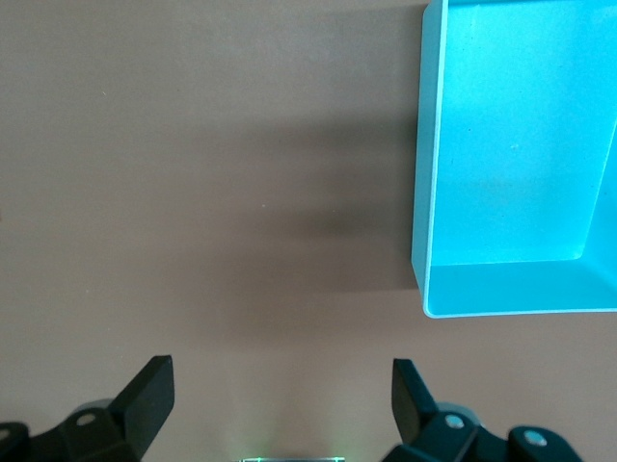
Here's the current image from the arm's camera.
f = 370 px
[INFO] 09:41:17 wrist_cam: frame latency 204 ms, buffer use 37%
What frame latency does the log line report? The log line reports a frame latency of 204 ms.
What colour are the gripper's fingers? Black
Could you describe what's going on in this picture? A plain greyish-beige surface fills most of the view, with an empty bright blue open container at the upper right casting soft shadows to its left. Two black gripper fingers reach in from the bottom corners, and a thin strip with a green glow shows at the bottom edge between them.
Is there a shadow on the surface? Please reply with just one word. Yes
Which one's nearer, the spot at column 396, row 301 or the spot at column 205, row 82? The spot at column 205, row 82
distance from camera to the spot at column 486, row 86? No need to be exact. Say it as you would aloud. Three hundred ninety-nine millimetres
